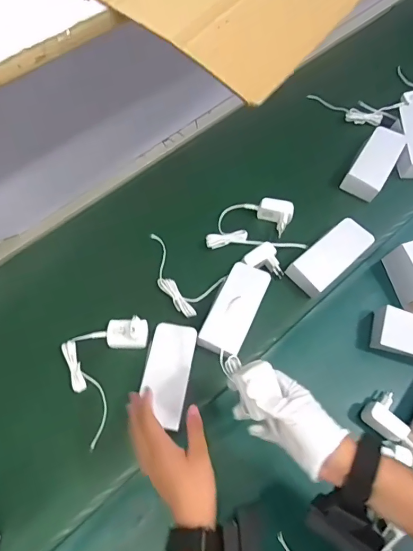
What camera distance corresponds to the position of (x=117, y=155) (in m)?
0.82

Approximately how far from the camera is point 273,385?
447mm

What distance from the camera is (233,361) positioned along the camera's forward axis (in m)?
0.49

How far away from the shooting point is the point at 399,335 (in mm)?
608

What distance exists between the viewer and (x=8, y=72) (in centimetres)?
25.4

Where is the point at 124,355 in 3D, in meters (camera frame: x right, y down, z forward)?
(-0.125, 0.122, 0.613)

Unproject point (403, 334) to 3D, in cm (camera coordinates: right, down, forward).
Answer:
(29.8, 8.9, 61.0)

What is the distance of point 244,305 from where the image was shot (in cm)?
62.2

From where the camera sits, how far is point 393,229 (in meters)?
0.75

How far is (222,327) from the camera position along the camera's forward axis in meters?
0.61

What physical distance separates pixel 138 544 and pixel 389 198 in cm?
70.6

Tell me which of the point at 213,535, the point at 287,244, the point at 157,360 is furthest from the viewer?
the point at 287,244

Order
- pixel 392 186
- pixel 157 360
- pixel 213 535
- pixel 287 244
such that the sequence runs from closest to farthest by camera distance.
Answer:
pixel 213 535, pixel 157 360, pixel 287 244, pixel 392 186

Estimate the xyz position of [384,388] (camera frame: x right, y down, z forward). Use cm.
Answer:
(27.6, 17.6, 62.6)

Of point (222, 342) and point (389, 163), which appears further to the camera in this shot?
point (389, 163)

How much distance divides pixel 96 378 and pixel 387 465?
406 mm

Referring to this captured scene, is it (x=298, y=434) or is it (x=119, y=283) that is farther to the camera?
(x=119, y=283)

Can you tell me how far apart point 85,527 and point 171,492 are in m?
0.22

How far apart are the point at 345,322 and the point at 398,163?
0.34 m

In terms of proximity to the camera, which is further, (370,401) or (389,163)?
(389,163)

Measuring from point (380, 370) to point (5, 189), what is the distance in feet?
2.34

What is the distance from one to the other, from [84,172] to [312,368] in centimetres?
57.0

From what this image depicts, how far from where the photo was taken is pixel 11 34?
0.845 ft
